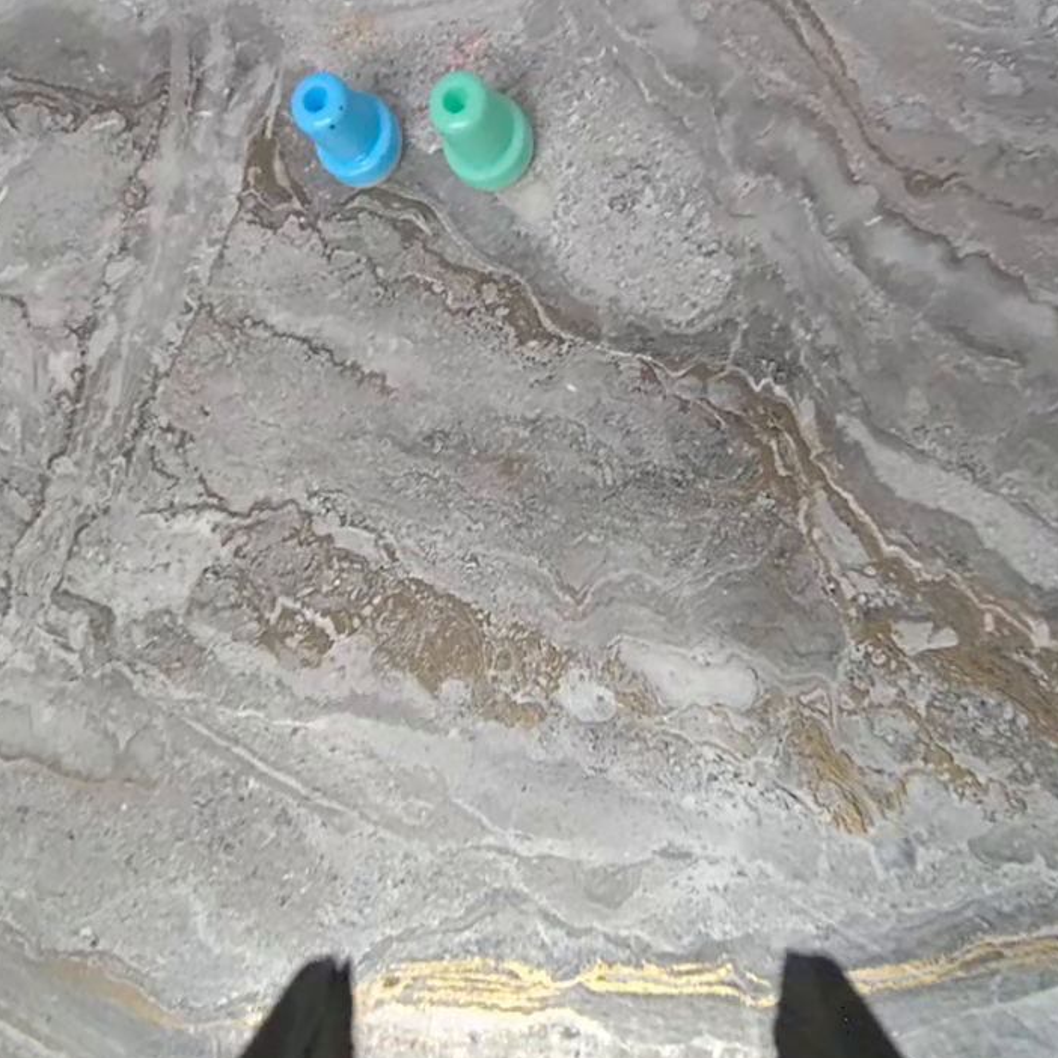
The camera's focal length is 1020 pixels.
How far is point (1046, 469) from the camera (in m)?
0.264
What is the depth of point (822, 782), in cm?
26.7
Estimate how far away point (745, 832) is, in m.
0.270
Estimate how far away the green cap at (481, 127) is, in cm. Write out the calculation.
Real size ≈ 3.4 cm
Edge pixels: (454, 73), (510, 185)
Size in pixels = sqrt((510 - 454)^2 + (185 - 73)^2) = 125 px
Depth = focal length * real size / size in pixels = 1020 * 3.4 / 125 = 27.7 cm
